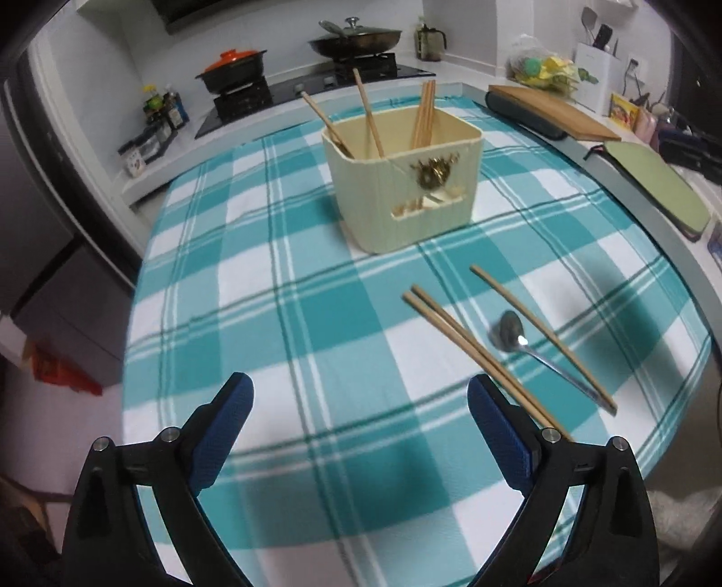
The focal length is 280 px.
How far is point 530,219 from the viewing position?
1.061ft

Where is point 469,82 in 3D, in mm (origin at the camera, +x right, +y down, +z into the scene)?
(322, -630, 581)

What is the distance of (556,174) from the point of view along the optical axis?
1.244 ft

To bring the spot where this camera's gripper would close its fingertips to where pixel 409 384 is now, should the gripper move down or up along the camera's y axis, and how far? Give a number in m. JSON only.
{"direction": "down", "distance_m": 0.040}

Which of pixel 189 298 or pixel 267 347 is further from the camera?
pixel 189 298

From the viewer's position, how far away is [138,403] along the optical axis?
246 millimetres

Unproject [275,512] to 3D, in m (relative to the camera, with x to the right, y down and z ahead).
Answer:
(-0.071, 0.182, 0.179)

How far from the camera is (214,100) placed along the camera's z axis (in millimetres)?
616

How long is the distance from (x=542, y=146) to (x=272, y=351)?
0.647 m

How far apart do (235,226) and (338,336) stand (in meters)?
0.255

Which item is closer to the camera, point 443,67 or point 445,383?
point 445,383

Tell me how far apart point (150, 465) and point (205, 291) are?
12.44 inches

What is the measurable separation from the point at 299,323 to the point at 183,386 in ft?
0.505

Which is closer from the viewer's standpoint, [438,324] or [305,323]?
[438,324]

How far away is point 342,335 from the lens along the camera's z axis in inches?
10.55

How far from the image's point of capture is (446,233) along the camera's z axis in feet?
1.070

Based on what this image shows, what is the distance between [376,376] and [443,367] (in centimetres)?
6.1

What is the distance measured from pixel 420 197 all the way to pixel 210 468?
27.7 cm

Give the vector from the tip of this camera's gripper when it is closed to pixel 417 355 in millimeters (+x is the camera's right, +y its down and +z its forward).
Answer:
(54, 16, 116)

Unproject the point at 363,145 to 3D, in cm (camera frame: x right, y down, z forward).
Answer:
(0.5, -19.8, 32.0)

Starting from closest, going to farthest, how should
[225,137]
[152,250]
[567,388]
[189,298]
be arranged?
[567,388]
[189,298]
[152,250]
[225,137]

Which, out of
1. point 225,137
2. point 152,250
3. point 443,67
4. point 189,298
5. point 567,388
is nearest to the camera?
point 567,388

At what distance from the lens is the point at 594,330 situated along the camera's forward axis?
0.224 m

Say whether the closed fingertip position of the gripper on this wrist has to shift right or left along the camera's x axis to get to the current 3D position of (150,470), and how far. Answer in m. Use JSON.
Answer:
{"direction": "left", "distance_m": 0.057}

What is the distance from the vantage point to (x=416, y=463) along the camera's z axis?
19.3 centimetres

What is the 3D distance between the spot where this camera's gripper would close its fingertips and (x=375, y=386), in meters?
0.114

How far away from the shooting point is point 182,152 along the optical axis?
545mm
